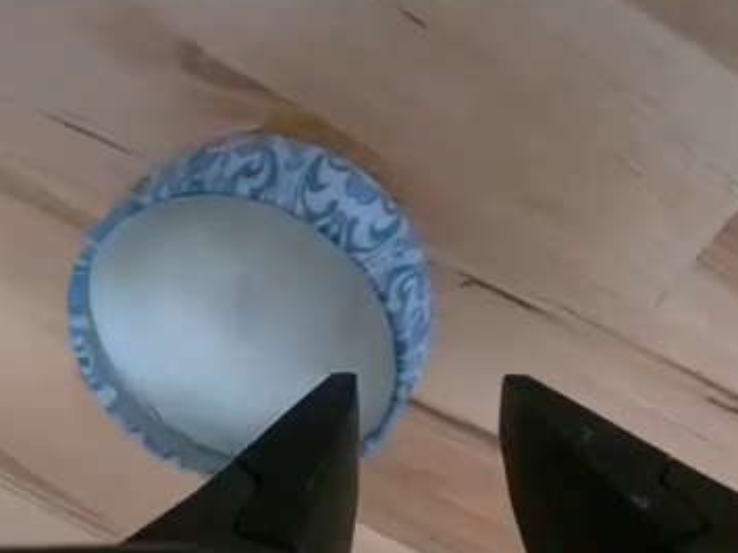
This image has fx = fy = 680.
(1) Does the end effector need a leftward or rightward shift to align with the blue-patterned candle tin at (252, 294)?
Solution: Looks like left.
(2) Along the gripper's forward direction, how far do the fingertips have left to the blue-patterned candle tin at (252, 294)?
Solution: About 0.012 metres along the axis.
